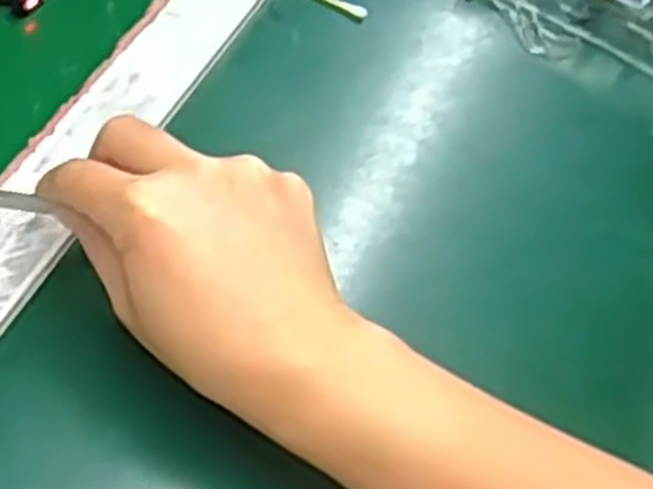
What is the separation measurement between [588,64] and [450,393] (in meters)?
0.291

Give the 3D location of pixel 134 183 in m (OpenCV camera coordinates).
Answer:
(-0.066, -0.021, 0.341)

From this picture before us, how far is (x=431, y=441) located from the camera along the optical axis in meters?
0.339

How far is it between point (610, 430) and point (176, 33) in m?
0.267

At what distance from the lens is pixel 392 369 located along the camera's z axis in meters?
0.351

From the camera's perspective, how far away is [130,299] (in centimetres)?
35.0

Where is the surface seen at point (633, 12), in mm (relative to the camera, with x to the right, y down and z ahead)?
(159, -125, 581)

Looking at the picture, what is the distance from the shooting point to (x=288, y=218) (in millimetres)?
361

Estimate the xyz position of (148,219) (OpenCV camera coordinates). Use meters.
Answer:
(-0.061, -0.008, 0.339)

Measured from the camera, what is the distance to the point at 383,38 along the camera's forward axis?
550 millimetres

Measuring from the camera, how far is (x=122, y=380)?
14.89 inches

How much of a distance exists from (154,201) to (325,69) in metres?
0.212

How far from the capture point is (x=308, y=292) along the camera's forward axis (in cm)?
35.2

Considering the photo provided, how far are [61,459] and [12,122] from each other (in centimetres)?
17.1

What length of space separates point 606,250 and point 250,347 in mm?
218

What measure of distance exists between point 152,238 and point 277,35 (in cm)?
21.7

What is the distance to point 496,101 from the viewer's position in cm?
54.1

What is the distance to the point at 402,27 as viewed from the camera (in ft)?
1.827
